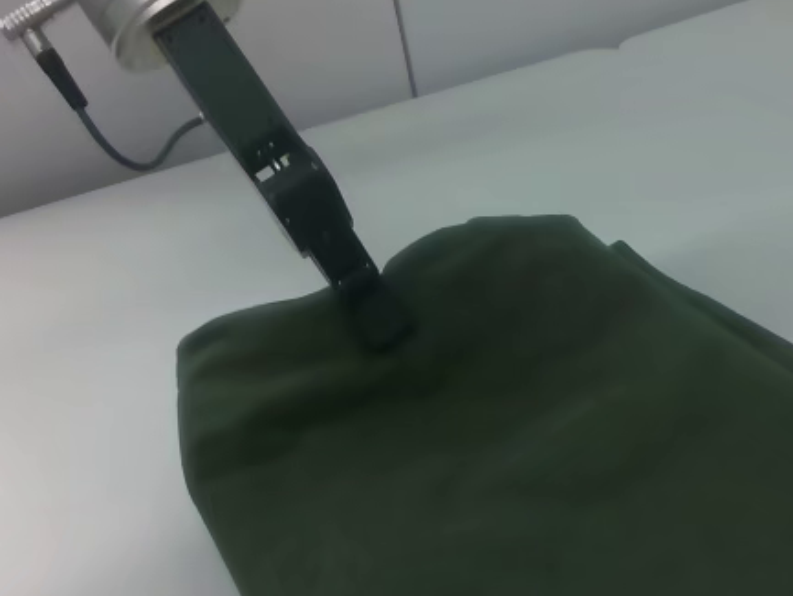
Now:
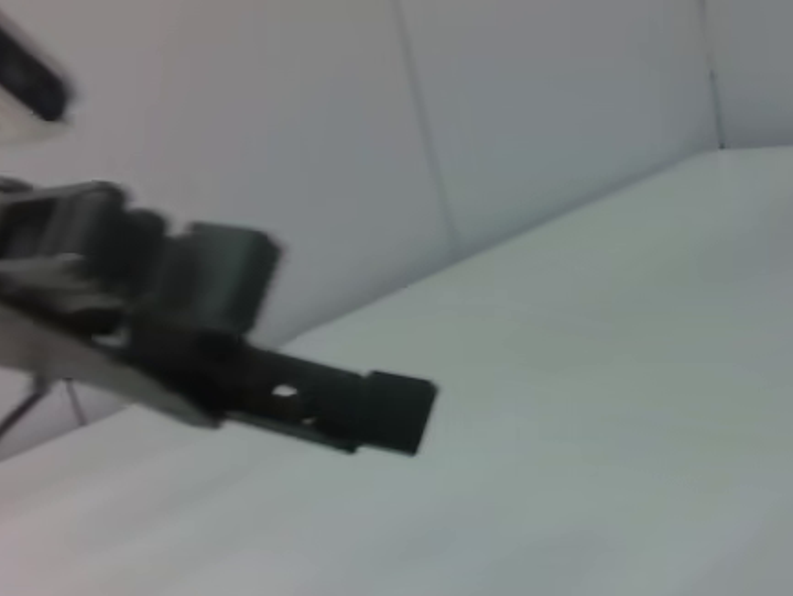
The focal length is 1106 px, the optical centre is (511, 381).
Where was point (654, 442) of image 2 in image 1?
out of view
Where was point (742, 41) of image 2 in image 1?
out of view
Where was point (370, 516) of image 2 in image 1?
[706, 243]
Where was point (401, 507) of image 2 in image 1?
[741, 240]
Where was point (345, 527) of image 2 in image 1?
[678, 250]
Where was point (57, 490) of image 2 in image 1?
[390, 158]
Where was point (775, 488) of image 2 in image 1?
out of view
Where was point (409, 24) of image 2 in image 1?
out of view
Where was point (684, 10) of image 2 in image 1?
out of view
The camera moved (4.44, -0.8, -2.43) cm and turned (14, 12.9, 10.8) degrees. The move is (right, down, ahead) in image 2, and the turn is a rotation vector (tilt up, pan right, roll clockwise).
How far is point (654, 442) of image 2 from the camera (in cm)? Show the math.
Same point in image 1: out of view, so can't triangulate
Estimated depth ≈ 59.2 cm
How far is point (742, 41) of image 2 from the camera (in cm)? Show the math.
Same point in image 1: out of view, so can't triangulate
Estimated depth ≈ 118.5 cm
